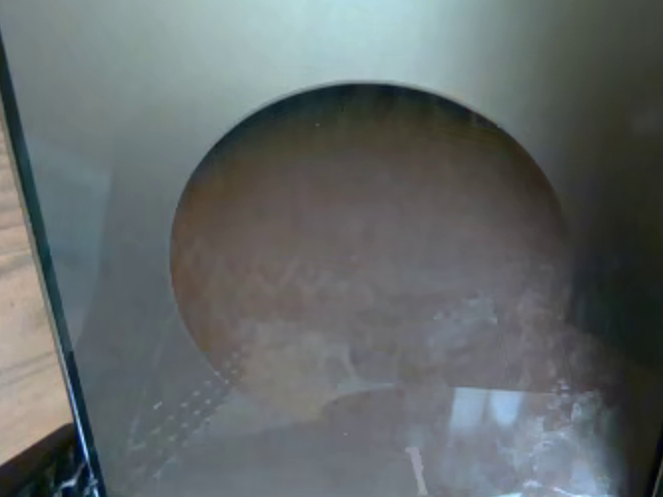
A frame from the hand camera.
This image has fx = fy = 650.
Next, the distance between the point at (328,490) and the point at (120,274). I need it in centimetres. A rough figure will do. Tell me briefly.
4 centimeters
Give me the range from the camera to the point at (22,46). I need it in centimetres. A rough figure will do. Tell me briefly.
Depth: 8 centimeters.
Given 18 centimeters, is the point at (508,210) nearer the camera than that?
Yes
Give me the range from the camera to the point at (60,126). I need it in centimetres. A rough figure will do. Tell me briefly.
Close to 8 centimeters.
